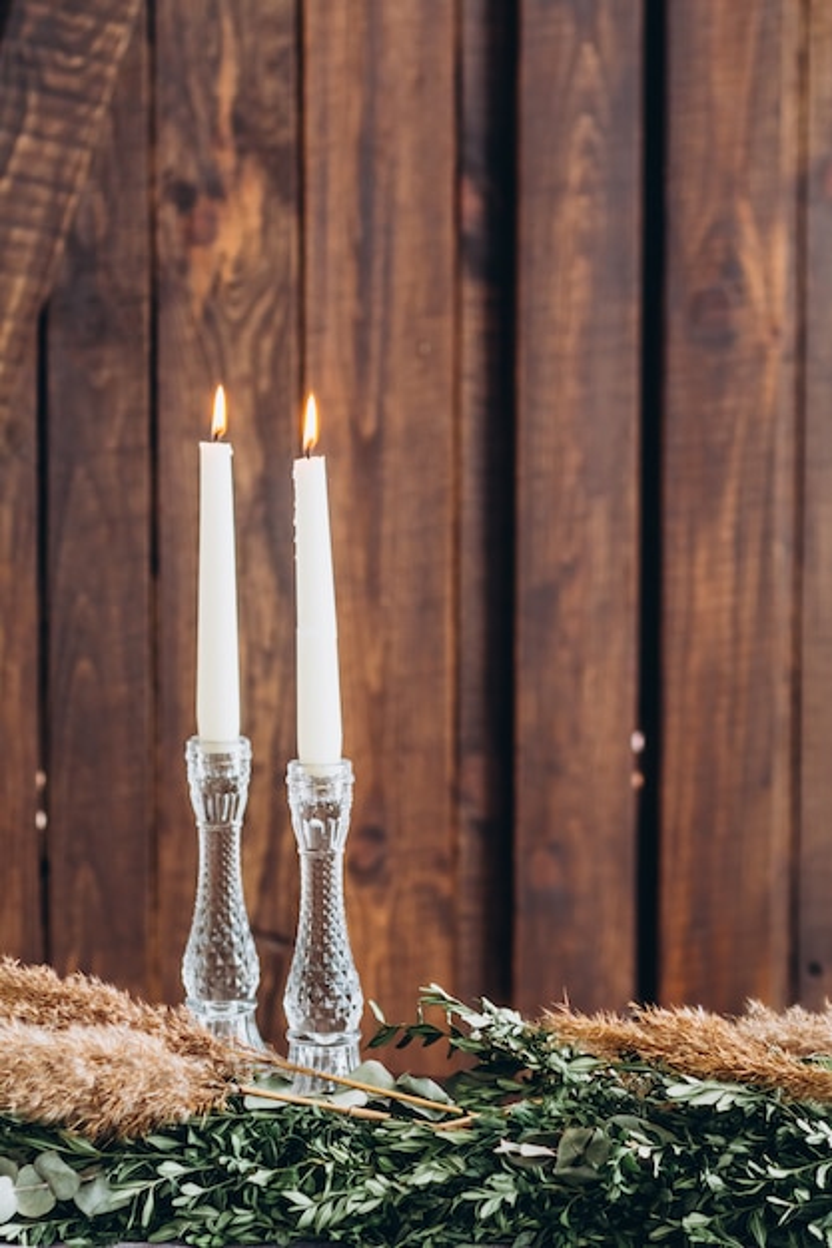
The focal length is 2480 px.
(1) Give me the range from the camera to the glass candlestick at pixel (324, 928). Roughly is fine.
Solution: approx. 4 feet
